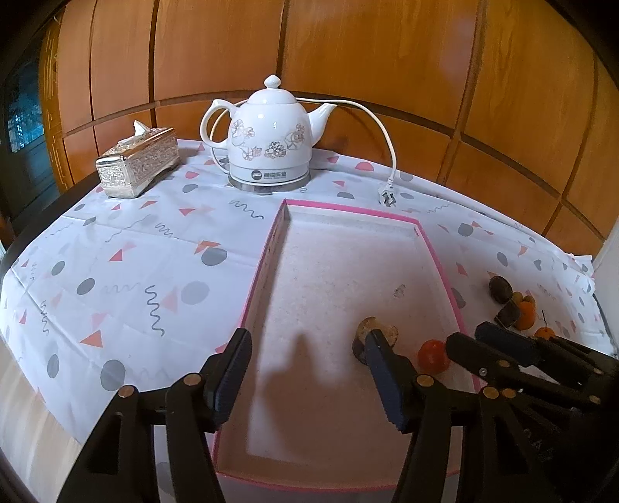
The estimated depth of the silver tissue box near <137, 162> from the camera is 33.1 cm.
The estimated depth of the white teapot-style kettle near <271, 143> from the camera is 32.1 cm.
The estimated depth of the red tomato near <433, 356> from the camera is 16.4 cm.
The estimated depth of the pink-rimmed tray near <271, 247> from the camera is 25.0 cm.
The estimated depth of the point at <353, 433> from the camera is 13.9 cm.
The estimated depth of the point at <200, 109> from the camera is 44.6 cm.
